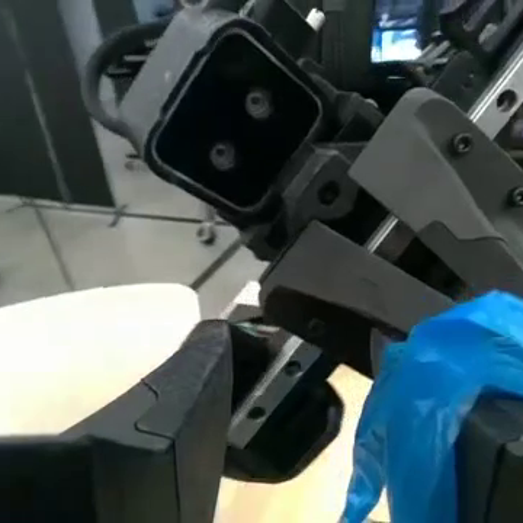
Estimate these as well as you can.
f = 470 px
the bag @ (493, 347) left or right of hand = right
